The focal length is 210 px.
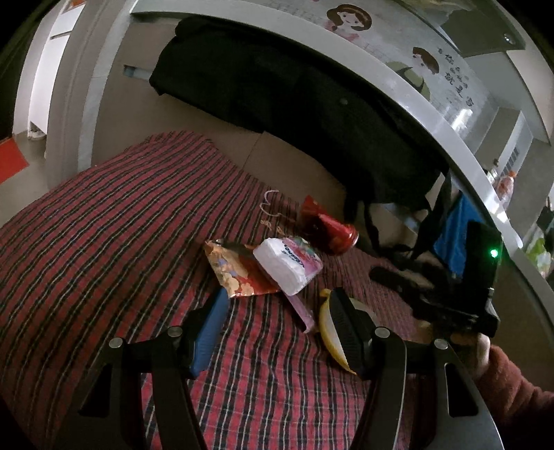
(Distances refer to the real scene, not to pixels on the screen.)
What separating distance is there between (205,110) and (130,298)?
36.2cm

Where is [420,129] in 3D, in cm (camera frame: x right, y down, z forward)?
(27.9, -20.3, 30.8)

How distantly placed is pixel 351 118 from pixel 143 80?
0.483 meters

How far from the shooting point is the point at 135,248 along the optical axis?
174 millimetres

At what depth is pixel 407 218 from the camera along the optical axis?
429 millimetres

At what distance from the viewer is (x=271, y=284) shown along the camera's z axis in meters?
0.215

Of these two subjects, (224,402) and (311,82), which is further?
(311,82)

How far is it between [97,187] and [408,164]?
50.4 cm

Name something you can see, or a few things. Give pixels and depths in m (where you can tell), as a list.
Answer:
- white tissue pack (287, 265): 0.186 m
- large black bag (294, 111): 0.335 m
- crumpled red bag (329, 228): 0.310 m
- grey wall panel (398, 73)
- thin pink strip (301, 312): 0.208 m
- dark red sleeve (512, 384)

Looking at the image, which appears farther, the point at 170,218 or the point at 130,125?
the point at 130,125

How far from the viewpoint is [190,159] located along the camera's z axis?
33.1cm

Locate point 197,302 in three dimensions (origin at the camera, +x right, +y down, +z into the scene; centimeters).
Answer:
(-7.0, 6.0, 17.1)

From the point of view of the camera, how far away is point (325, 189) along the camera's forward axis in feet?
1.391

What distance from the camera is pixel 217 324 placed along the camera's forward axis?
0.314 feet

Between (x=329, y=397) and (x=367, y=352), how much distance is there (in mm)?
143

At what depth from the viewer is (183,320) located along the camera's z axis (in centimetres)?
15.1

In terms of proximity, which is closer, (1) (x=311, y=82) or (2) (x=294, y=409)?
(2) (x=294, y=409)

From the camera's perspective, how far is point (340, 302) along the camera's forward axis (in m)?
0.098
